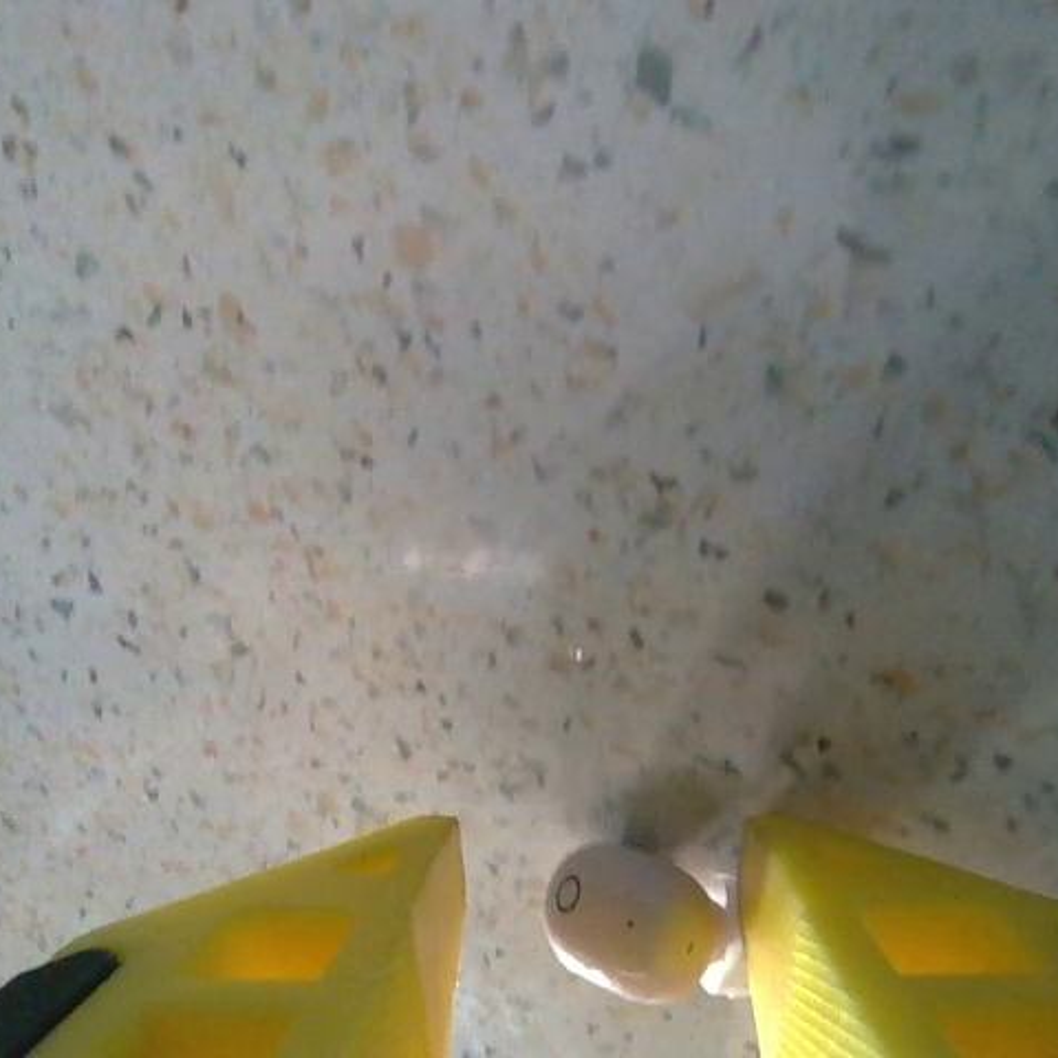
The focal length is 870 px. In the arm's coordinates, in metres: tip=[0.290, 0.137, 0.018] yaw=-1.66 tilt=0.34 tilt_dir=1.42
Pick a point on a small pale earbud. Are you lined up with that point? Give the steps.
Small pale earbud: pixel (635, 926)
Spot straight below the gripper: (600, 857)
Error right in the picture: about 0.005 m
Error up in the picture: about -0.006 m
Picture right, in the arm's axes = (cos(yaw), sin(yaw)) = (cos(-1.66), sin(-1.66)) = (-0.089, -0.996)
Picture up, in the arm's axes = (-sin(yaw), cos(yaw)) = (0.996, -0.089)
Move = error right * picture right + error up * picture up = 0.005 * (-0.089, -0.996) + (-0.006) * (0.996, -0.089) = (-0.006, -0.004) m
Goal = tip + move = (0.290, 0.137) + (-0.006, -0.004) = (0.284, 0.133) m
Distance to move = sqrt((-0.006)^2 + (-0.004)^2) = 0.007 m
Lined up (within 0.02 m)? 0.007 < 0.02, so yes
